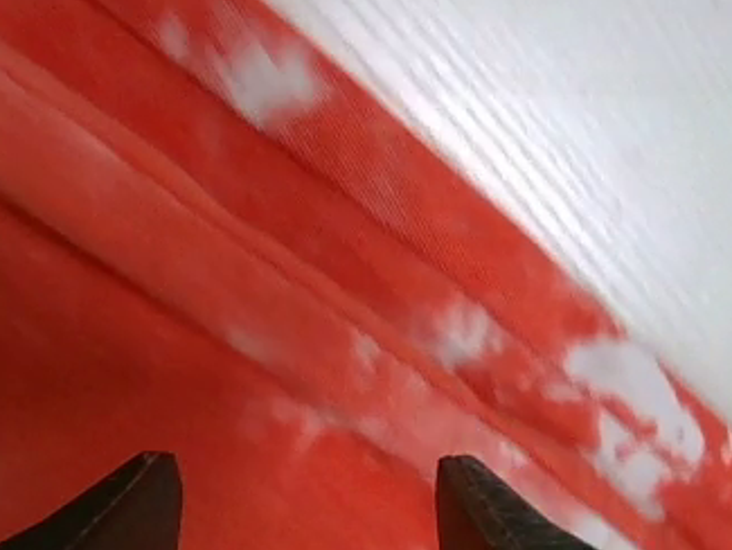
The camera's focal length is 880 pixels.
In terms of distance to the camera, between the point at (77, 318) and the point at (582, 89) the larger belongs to the point at (582, 89).
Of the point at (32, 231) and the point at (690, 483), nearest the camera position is the point at (32, 231).
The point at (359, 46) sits 19 centimetres from the camera.
